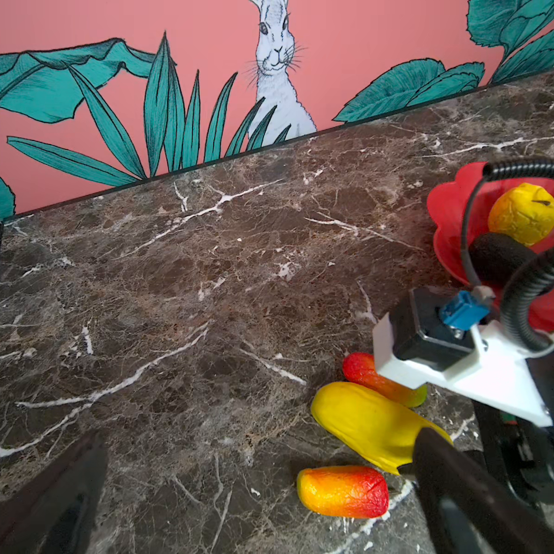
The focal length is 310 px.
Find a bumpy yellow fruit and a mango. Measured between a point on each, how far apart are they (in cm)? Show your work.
Bumpy yellow fruit: at (523, 216), depth ≈ 36.6 cm
Mango: at (345, 491), depth ≈ 26.8 cm
Difference in the image plane ≈ 33.5 cm
Depth difference = 36.6 − 26.8 = 9.8 cm
Distance = √(difference in the image plane² + depth difference²) = √(33.5² + 9.8²) = 34.9 cm
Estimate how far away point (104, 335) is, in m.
0.398
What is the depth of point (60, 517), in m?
0.074
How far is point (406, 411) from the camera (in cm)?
27.9
